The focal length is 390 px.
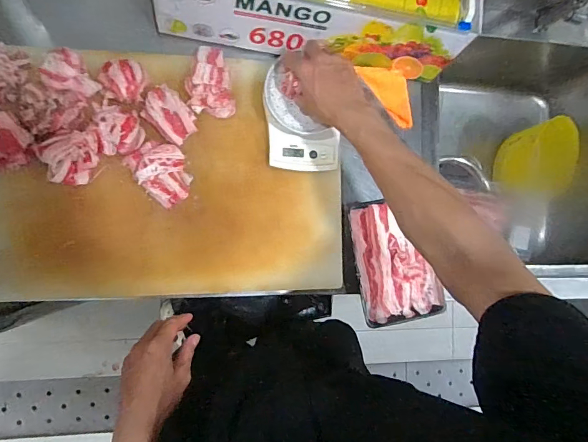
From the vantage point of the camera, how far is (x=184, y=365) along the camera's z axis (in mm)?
468

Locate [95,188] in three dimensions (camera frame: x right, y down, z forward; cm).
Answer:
(-31.7, -5.1, 59.9)

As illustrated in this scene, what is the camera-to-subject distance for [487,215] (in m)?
1.001

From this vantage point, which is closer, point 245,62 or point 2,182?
point 2,182

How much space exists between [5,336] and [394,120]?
4.658 ft

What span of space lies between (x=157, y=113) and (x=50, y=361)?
1162 mm

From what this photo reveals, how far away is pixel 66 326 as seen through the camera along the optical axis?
131.6 centimetres

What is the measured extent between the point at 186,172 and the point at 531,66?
1.083m

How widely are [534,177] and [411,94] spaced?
0.551 metres

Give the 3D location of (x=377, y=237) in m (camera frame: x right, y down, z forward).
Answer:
(0.148, 0.032, 0.701)

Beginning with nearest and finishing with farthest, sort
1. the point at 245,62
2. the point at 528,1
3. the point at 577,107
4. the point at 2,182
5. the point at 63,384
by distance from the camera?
the point at 2,182, the point at 245,62, the point at 528,1, the point at 577,107, the point at 63,384

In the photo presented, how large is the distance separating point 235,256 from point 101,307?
0.973 m

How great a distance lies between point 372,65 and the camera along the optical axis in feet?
2.297

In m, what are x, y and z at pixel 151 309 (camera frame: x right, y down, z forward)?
(-0.532, 0.330, 1.387)

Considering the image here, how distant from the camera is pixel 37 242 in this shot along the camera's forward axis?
574 millimetres

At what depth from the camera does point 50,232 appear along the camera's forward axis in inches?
22.81

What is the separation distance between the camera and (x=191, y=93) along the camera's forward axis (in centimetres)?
62.4

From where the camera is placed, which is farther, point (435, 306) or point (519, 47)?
point (519, 47)

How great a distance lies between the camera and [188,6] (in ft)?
1.968

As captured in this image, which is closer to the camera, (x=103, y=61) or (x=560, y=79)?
(x=103, y=61)

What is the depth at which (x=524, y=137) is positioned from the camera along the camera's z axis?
1058 mm

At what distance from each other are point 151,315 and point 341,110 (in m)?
1.147

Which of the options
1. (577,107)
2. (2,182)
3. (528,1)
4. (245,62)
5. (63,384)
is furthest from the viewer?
(63,384)
